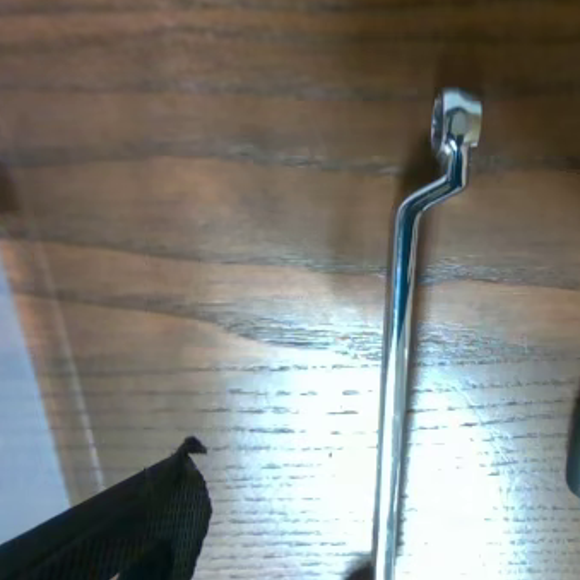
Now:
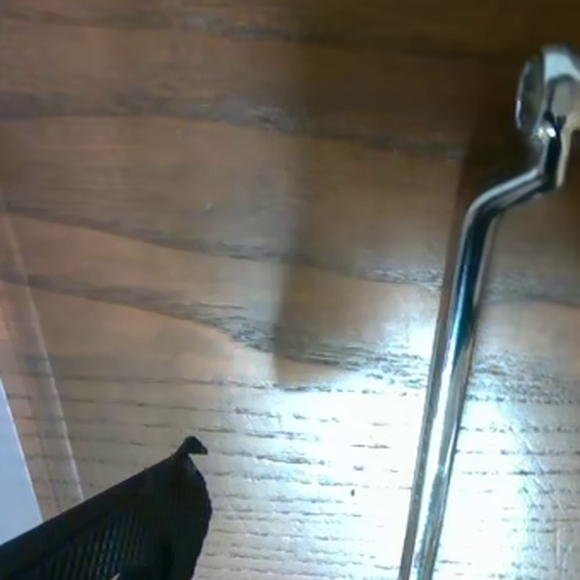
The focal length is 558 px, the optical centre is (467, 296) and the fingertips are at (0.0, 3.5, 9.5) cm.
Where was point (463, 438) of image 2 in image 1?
[416, 399]
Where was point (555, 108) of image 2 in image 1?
[454, 131]
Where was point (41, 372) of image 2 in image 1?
[67, 372]
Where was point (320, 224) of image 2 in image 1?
[291, 232]
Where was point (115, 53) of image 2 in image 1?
[125, 112]
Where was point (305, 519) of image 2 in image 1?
[292, 482]
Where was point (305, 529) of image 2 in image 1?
[293, 492]
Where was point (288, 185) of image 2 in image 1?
[264, 203]
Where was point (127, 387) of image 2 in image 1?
[139, 379]
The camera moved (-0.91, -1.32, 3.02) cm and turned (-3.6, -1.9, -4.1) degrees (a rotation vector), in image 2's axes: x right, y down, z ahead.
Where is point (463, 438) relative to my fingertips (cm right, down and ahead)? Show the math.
Match in image 1: (416, 399)
Lens distortion: small
Without the rotation = (416, 399) rotated by (3.6, 1.9, 4.1) degrees = (429, 360)
Disparity in y = 360 − 438 = -78 px
Pixels from centre = 360 − 296 = 64 px
Depth = (focal length × move down − pixels from centre × move ahead) ÷ disparity = (558 × (-1.32) − 64 × 3.02) ÷ (-78) = (-736.56 − 193.28) ÷ (-78) = -929.84 ÷ (-78) = 11.9 cm
Right of the camera = (x − centre x) × depth ÷ focal length = (463 − 467) × 11.9 ÷ 558 = -0.1 cm
Down from the camera = (y − centre y) × depth ÷ focal length = (438 − 296) × 11.9 ÷ 558 = 3.0 cm
From the fingertips = (right, down, depth) − fingertips = (-0.1, 3.0, 11.9) − (0.0, 3.5, 9.5) = (-0.1, -0.5, 2.4) cm
If I closed now, would that point be between the fingertips? no
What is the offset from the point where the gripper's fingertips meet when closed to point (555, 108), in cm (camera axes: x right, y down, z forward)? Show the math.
Match in image 1: (454, 131)
Lens distortion: small
Without the rotation = (454, 131) rotated by (3.6, 1.9, 4.1) degrees = (486, 92)
Disparity in x = 486 − 555 = -69 px
Pixels from centre = 486 − 467 = 19 px
Depth = (focal length × move right − pixels from centre × move ahead) ÷ disparity = (558 × (-0.91) − 19 × 3.02) ÷ (-69) = (-507.78 − 57.38) ÷ (-69) = -565.16 ÷ (-69) = 8.2 cm
Right of the camera = (x − centre x) × depth ÷ focal length = (555 − 467) × 8.2 ÷ 558 = 1.3 cm
Down from the camera = (y − centre y) × depth ÷ focal length = (108 − 296) × 8.2 ÷ 558 = -2.8 cm
From the fingertips = (right, down, depth) − fingertips = (1.3, -2.8, 8.2) − (0.0, 3.5, 9.5) = (1.3, -6.3, -1.3) cm
If I closed now, would that point be between the fingertips? no
